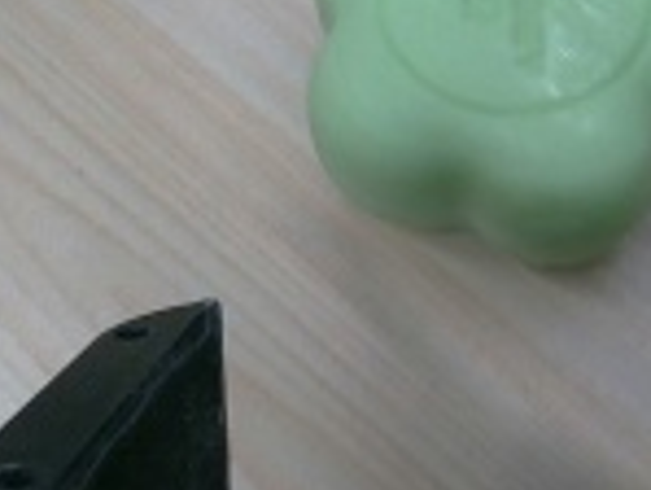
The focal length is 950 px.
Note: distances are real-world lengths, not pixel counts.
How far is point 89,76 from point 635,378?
0.110m

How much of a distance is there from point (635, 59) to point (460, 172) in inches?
1.13

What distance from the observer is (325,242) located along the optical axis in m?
0.164

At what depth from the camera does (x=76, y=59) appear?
0.595ft

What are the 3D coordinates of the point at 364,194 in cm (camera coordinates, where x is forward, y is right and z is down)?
(14.0, 0.6, -0.7)

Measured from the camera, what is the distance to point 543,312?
15.5cm

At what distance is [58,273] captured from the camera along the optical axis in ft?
0.557

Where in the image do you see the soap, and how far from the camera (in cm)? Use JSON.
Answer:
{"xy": [526, 41], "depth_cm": 13.0}

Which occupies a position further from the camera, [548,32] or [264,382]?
[264,382]

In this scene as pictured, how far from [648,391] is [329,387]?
0.052m

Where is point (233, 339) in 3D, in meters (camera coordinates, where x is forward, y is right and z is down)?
(0.162, -0.015, 0.016)

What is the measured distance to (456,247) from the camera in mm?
161

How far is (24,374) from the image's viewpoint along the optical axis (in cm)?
16.5

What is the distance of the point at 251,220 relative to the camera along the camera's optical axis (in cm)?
16.7

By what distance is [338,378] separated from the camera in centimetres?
15.7

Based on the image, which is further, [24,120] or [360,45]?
[24,120]

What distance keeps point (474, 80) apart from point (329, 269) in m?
0.047

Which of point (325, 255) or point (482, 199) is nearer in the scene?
point (482, 199)
